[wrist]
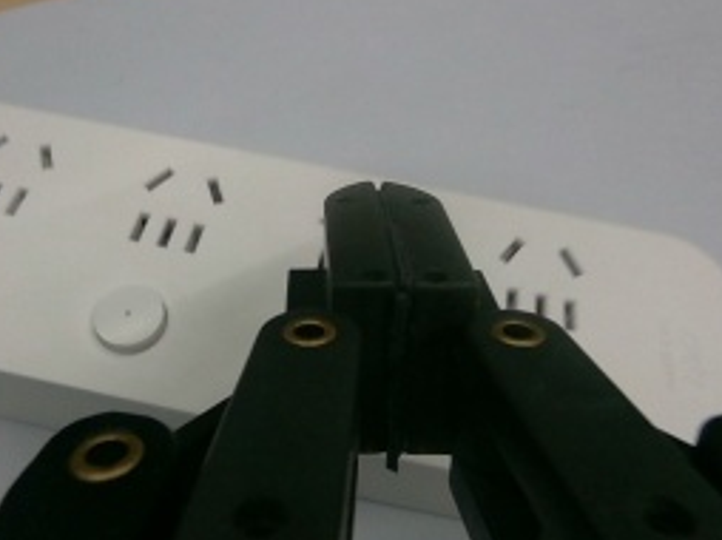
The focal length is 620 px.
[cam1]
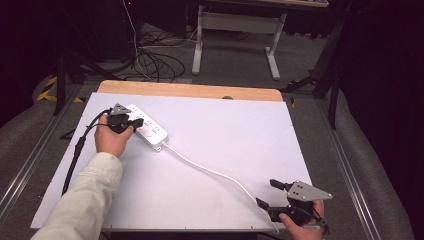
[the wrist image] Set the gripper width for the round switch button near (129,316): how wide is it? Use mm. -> I'd put it at 15 millimetres.
